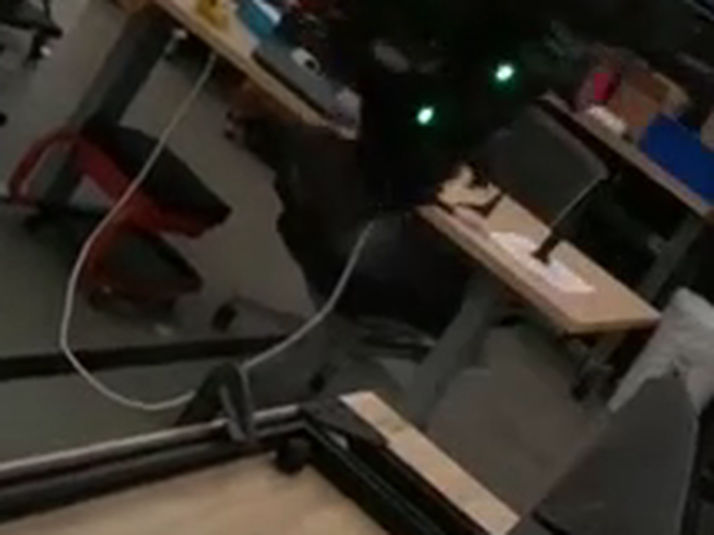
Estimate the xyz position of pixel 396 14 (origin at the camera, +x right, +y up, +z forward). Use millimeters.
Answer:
(26, 150, 649)

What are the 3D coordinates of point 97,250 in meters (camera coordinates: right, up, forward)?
(-0.670, 0.047, 3.172)

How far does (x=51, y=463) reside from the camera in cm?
66.6

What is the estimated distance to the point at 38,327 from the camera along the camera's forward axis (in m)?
2.882

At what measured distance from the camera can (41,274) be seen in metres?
3.134

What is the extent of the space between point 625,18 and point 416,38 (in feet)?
0.415

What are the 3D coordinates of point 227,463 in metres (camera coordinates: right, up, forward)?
(-0.085, -0.137, 0.801)

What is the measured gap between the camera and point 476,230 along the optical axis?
2.364m

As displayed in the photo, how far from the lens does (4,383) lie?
258.2cm

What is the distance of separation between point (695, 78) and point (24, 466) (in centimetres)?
43.9

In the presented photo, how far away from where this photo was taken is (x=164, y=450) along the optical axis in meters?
0.759

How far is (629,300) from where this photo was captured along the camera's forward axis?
2648 millimetres

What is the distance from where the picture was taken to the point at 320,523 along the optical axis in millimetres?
791

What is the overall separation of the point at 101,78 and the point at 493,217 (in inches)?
57.36

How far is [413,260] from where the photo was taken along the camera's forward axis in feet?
9.673

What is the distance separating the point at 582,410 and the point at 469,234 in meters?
2.168

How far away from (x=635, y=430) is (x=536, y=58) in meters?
0.553
